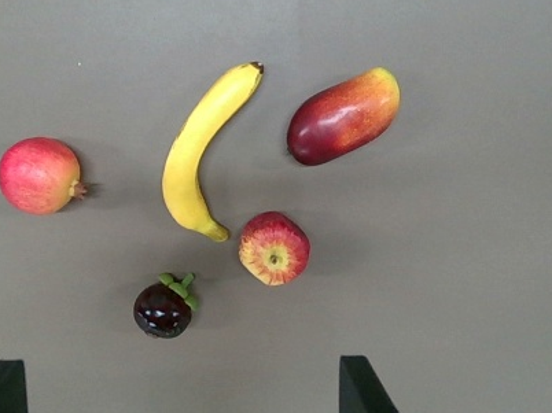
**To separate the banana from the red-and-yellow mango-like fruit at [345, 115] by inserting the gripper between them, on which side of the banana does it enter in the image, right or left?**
right

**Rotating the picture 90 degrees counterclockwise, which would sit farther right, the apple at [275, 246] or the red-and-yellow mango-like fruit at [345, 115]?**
the apple

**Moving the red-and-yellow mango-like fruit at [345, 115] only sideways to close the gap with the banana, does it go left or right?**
left

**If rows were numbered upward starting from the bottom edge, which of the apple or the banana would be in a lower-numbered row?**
the apple

